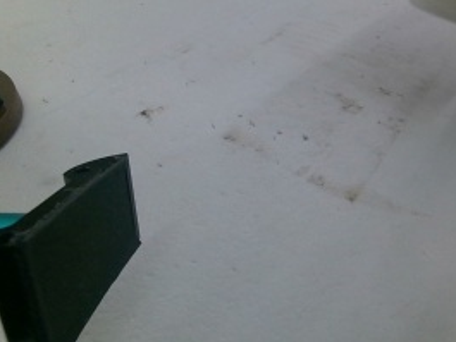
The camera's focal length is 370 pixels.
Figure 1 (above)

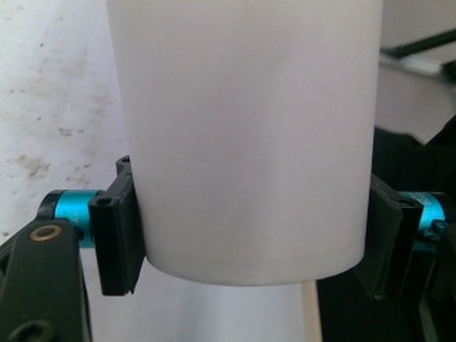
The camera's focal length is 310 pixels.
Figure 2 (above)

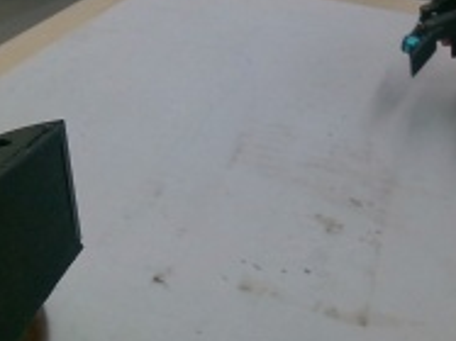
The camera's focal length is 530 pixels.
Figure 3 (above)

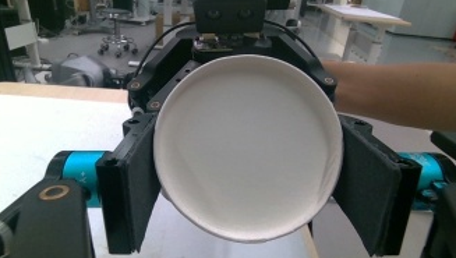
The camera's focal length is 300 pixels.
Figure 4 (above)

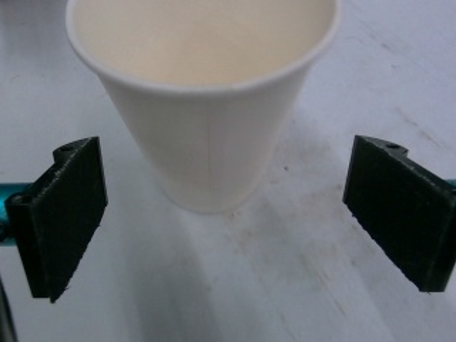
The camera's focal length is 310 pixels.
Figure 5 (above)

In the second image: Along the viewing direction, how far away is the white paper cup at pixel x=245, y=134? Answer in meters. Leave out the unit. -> 0.066
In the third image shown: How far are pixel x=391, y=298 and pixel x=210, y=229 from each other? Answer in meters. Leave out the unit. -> 0.119
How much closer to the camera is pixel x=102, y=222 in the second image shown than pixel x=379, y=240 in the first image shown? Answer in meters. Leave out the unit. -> 0.072
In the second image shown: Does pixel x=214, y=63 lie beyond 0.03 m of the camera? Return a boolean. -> True
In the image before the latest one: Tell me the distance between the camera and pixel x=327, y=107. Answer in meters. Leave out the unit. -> 0.089
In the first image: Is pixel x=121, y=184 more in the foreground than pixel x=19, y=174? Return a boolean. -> True
